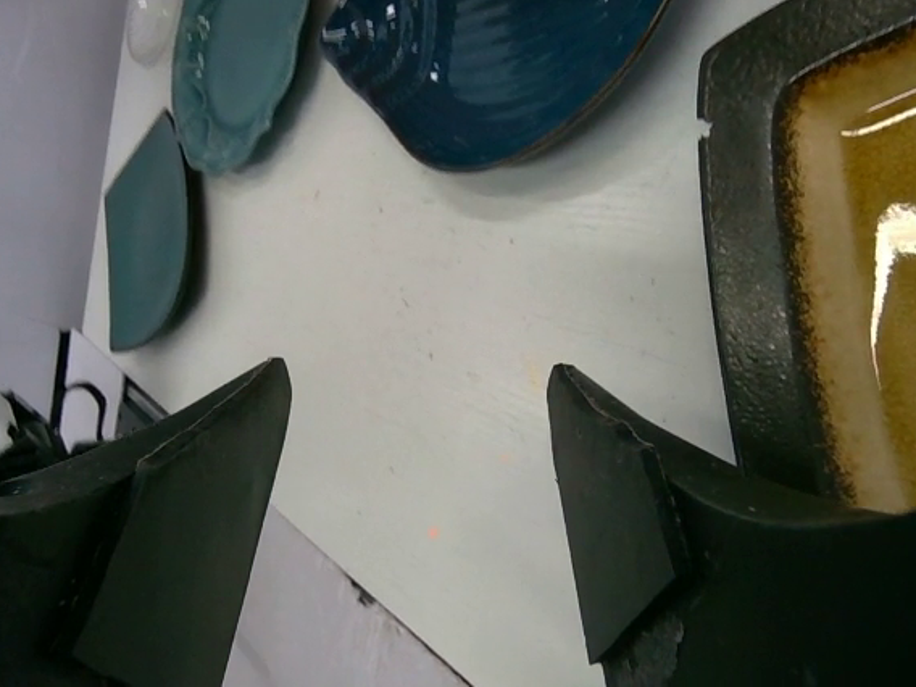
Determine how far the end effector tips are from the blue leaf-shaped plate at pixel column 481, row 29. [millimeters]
201 mm
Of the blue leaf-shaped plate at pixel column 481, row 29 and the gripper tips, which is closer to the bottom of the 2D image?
the gripper tips
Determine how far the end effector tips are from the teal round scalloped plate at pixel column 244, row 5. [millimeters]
424 mm
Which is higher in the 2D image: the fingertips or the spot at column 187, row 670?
the fingertips
